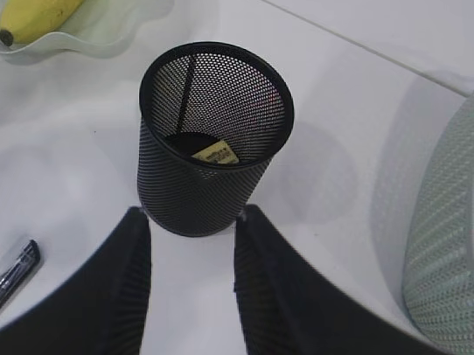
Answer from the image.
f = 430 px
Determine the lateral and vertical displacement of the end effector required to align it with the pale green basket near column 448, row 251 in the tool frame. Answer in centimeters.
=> Right 13.8 cm, then down 8.3 cm
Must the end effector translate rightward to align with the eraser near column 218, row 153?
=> Yes
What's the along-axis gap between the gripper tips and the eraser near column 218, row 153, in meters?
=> 0.173 m
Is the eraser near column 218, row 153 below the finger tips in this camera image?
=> No
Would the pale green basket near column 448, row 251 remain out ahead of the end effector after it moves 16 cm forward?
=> No
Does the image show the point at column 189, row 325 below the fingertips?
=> Yes
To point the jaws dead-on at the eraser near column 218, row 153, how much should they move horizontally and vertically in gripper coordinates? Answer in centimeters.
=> Right 2.2 cm, then down 7.0 cm
